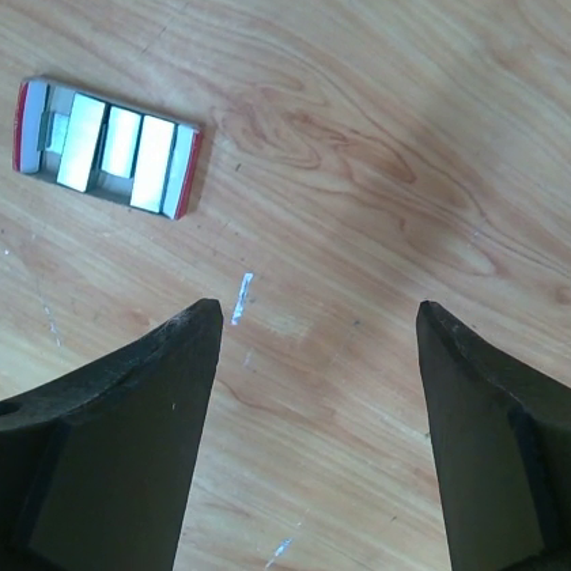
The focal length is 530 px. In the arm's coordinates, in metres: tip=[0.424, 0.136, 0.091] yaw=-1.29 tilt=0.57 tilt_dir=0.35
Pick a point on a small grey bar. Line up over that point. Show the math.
Small grey bar: pixel (158, 132)
Going straight down, the gripper lands at: (332, 240)
Offset right in the picture ≈ -0.065 m
Offset up in the picture ≈ 0.044 m
Picture right, in the arm's axes = (cos(yaw), sin(yaw)) = (cos(-1.29), sin(-1.29)) = (0.277, -0.961)
Picture up, in the arm's axes = (-sin(yaw), cos(yaw)) = (0.961, 0.277)
Move = offset right × picture right + offset up × picture up = -0.065 × (0.277, -0.961) + 0.044 × (0.961, 0.277) = (0.024, 0.075) m
Goal = tip + move = (0.424, 0.136) + (0.024, 0.075) = (0.448, 0.211) m
Distance to move = √(0.024² + 0.075²) = 0.079 m
Lined up already (within 0.02 m)? 0.079 ≥ 0.02, so no
